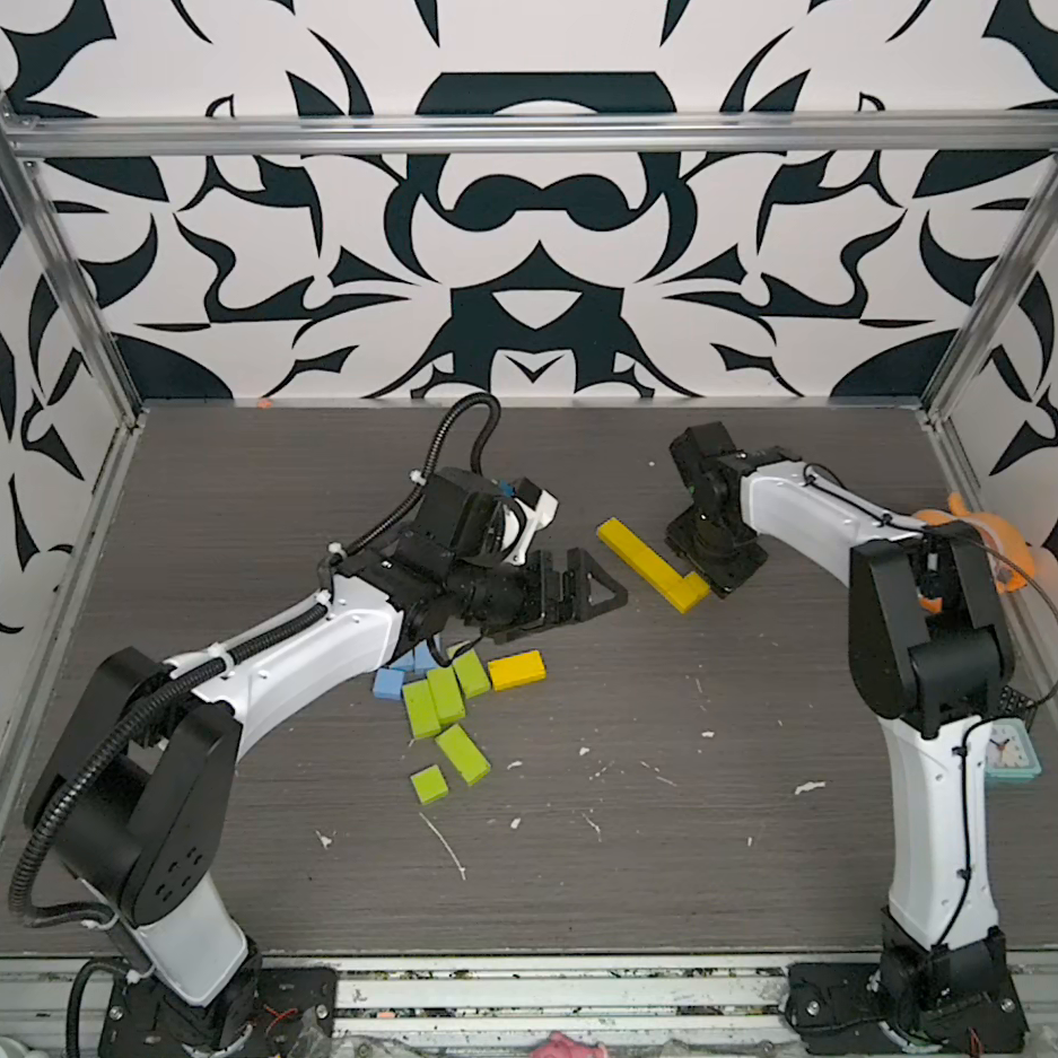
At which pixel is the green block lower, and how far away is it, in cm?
(455, 744), 90.2 cm
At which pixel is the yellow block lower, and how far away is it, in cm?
(506, 673), 95.7 cm
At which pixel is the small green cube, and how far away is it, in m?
(428, 781), 0.880 m
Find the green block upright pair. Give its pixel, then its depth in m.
(431, 704), 0.931 m
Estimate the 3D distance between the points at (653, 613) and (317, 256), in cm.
61.1
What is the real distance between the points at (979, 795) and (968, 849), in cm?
4.2
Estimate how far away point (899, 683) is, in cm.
58.5
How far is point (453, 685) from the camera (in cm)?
94.3
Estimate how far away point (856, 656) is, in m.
0.633
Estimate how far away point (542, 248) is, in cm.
108.3
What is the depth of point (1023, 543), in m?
1.053
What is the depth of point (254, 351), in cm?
119.8
